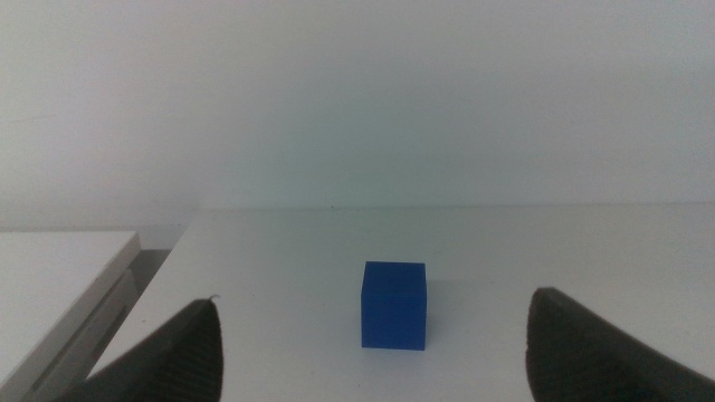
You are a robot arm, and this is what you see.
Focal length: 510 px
further back: the spot at (x=596, y=278) or the blue cube at (x=393, y=306) - the spot at (x=596, y=278)
the spot at (x=435, y=201) depth from viewpoint - 64 cm
the spot at (x=115, y=250) depth value - 56 cm
extra depth of the spot at (x=22, y=214) over the spot at (x=181, y=20) - 10 cm
camera depth of the spot at (x=308, y=27) - 56 cm
viewer distance to the spot at (x=573, y=260) - 52 cm
